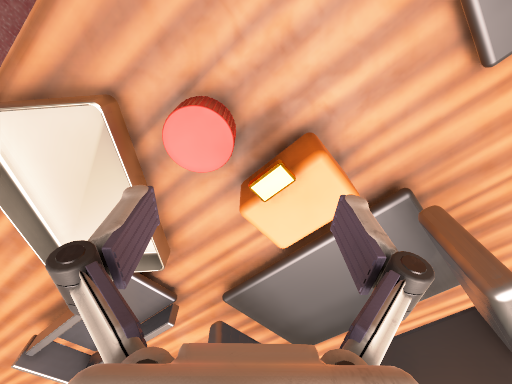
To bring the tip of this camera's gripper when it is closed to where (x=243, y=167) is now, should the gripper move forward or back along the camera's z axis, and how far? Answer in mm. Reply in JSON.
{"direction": "forward", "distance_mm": 125}

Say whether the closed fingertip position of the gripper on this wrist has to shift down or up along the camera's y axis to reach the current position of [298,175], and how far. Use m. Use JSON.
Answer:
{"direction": "up", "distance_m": 0.022}

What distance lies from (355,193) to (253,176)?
98mm

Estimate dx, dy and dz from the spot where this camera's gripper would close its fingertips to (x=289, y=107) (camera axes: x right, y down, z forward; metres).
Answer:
(0.035, -0.086, 0.092)

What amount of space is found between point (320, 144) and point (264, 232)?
96 millimetres

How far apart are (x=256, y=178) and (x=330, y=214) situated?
0.079 m

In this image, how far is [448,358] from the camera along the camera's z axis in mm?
291

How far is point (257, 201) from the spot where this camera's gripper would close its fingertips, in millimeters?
84

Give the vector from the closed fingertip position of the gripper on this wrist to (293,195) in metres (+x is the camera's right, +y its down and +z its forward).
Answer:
(0.037, -0.006, 0.079)

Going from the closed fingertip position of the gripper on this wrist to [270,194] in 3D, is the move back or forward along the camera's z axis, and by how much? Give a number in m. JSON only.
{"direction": "forward", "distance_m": 0.068}

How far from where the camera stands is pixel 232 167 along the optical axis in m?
0.261

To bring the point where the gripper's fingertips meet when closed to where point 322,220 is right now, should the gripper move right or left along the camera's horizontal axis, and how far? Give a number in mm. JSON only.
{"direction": "right", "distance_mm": 66}

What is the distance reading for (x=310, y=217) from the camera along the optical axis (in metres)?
0.229

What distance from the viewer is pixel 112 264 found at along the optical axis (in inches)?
3.70

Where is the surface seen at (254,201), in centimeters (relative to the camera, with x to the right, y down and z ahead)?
(-0.1, 0.8, 22.1)

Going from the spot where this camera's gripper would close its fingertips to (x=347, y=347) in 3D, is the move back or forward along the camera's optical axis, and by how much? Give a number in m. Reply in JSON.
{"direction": "back", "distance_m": 0.062}

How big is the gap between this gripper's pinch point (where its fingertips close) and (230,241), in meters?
0.192

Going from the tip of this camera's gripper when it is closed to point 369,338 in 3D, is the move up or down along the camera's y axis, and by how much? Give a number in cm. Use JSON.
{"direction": "down", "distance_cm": 3.4}

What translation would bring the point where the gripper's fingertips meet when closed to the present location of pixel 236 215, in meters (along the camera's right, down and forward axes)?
(-0.019, 0.019, 0.159)

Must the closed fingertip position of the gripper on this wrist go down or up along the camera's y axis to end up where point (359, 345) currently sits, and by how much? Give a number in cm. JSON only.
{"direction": "down", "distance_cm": 3.7}
